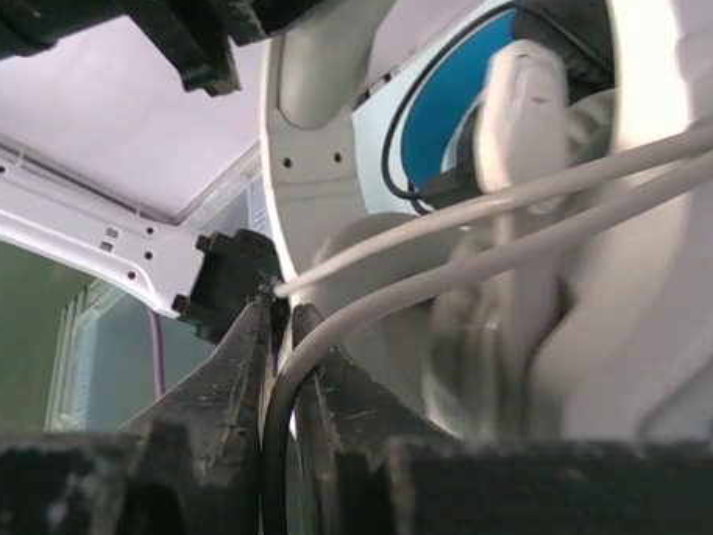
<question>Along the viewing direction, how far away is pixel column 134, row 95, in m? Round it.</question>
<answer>~0.73 meters</answer>
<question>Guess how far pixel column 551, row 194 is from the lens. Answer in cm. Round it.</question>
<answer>~11 centimeters</answer>
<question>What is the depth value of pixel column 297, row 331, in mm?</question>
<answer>~122 millimeters</answer>
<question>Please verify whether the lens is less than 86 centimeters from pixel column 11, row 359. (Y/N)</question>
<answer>N</answer>
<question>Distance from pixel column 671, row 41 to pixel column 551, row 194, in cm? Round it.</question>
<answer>~3 centimeters</answer>
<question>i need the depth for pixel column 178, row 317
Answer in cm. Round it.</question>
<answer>~48 centimeters</answer>
